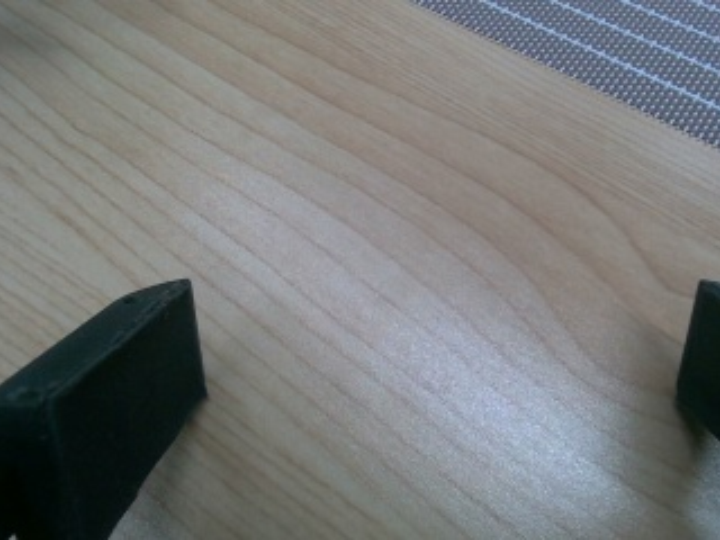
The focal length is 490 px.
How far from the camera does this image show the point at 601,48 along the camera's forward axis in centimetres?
13.3

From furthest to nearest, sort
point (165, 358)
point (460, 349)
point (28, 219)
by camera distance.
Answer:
point (28, 219) → point (460, 349) → point (165, 358)

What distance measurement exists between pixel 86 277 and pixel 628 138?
0.13m

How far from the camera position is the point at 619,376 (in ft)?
0.30

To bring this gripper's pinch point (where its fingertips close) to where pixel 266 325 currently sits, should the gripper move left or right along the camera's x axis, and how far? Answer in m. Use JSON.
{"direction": "left", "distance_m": 0.036}

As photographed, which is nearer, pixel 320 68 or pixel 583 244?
pixel 583 244

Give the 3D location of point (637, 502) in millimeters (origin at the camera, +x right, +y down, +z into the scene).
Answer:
(49, 42, 83)

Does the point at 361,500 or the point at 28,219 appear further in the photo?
the point at 28,219

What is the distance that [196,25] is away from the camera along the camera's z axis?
147mm

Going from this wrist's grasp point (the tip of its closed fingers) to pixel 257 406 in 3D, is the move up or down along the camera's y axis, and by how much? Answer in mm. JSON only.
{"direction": "down", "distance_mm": 20}

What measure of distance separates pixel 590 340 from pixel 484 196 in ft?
0.13

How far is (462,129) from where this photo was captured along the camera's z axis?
0.12 m

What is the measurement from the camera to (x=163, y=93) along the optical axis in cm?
13.5

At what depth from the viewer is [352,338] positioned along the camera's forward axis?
100mm

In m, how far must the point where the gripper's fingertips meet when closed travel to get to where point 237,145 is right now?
0.06

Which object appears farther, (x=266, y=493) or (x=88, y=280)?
(x=88, y=280)

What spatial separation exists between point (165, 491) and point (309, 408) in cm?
2.9

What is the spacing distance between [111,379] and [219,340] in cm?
3.8

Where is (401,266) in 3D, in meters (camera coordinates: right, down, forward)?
(0.009, -0.001, 0.107)

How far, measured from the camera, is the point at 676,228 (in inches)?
4.20

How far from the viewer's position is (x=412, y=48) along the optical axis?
0.450 feet

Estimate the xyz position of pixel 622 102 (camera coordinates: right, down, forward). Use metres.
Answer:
(0.069, -0.044, 0.124)

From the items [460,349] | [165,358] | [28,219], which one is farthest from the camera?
[28,219]

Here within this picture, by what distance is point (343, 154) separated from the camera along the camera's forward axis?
0.400 ft

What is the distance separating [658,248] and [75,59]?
161 millimetres

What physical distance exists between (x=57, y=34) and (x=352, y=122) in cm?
9.4

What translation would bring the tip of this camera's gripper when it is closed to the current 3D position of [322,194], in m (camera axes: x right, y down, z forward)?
(-0.026, -0.024, 0.005)
